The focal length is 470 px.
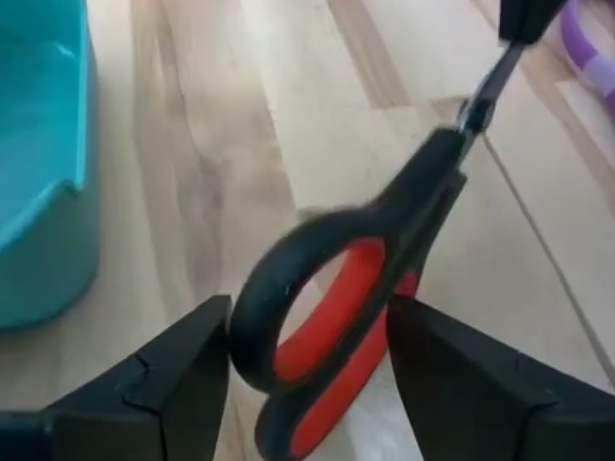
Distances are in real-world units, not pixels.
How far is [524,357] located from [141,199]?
14.4 cm

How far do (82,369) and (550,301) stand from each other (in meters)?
0.16

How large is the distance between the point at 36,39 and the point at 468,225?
20.3cm

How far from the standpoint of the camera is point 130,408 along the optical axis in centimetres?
5.6

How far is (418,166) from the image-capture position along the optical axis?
0.13 meters

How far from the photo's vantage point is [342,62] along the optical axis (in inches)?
8.68

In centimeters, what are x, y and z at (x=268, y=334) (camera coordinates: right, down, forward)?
(-0.7, 1.9, 8.6)

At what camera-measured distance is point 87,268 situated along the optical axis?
0.15 meters

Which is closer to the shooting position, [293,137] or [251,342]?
[251,342]

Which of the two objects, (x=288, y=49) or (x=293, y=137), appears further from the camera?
(x=288, y=49)

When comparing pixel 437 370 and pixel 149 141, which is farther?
pixel 149 141

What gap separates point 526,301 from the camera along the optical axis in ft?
0.55

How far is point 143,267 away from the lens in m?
0.16

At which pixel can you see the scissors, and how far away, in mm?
(342, 307), 108 mm

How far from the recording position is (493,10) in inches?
9.67

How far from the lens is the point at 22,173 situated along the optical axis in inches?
6.93

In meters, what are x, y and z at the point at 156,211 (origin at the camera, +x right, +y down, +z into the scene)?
(-0.058, -0.007, 0.174)

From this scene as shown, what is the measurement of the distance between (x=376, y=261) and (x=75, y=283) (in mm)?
96
